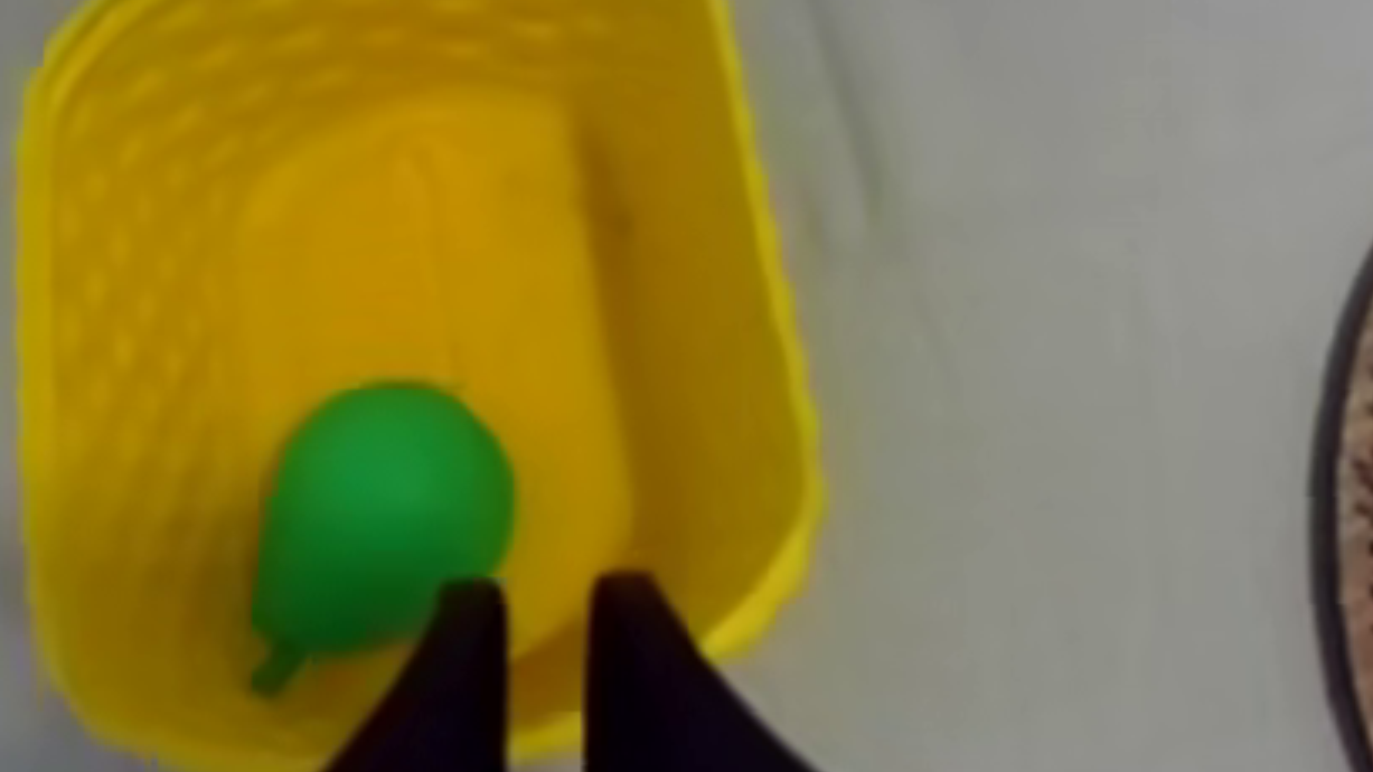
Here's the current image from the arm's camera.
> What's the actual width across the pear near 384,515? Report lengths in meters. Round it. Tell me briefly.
The breadth of the pear near 384,515 is about 0.07 metres.
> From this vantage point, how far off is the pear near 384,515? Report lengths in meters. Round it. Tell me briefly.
The scene depth at the pear near 384,515 is 0.36 metres.
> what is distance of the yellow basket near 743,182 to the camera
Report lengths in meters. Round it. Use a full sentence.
Relative to the camera, the yellow basket near 743,182 sits at a depth of 0.29 metres.
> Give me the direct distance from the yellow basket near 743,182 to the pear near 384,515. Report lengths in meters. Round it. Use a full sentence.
The 3D distance between the yellow basket near 743,182 and the pear near 384,515 comes to 0.14 metres.
